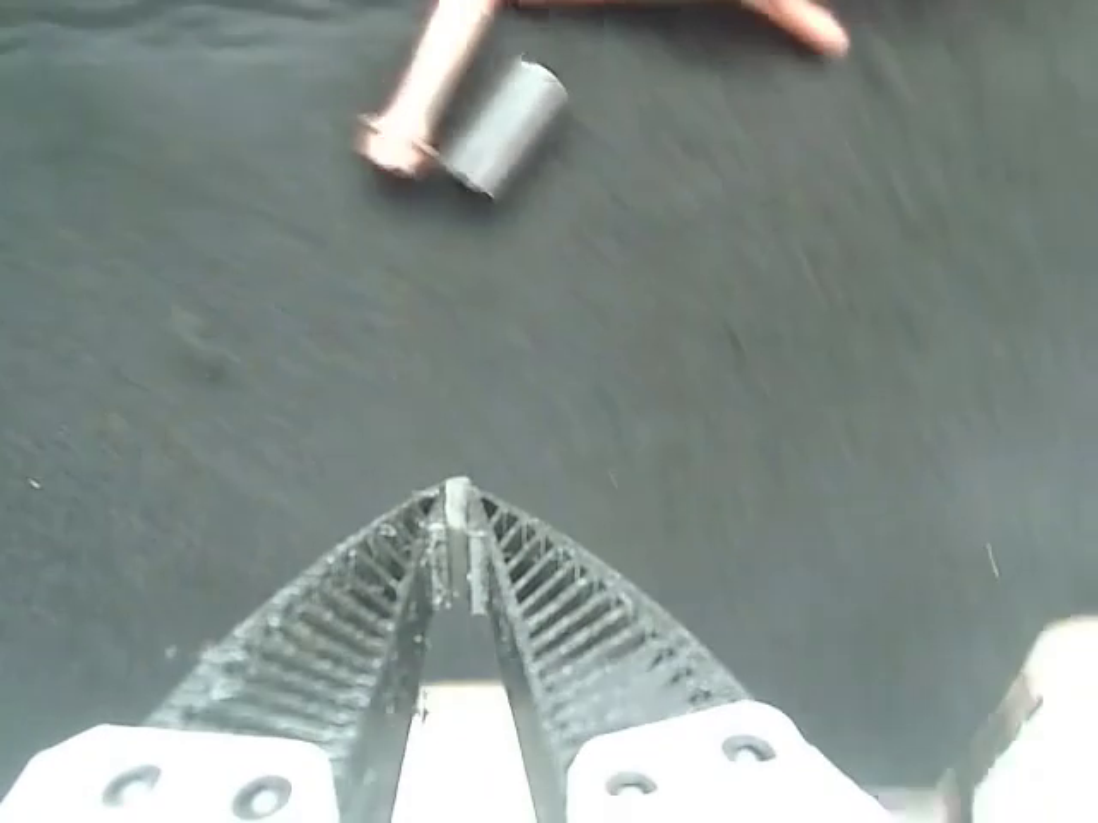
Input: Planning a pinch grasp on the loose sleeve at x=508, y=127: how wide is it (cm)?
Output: 1.9 cm
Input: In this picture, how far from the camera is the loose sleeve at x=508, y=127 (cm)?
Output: 20.7 cm
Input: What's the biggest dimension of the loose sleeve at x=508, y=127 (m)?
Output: 0.038 m
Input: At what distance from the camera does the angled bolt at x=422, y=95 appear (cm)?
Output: 19.9 cm
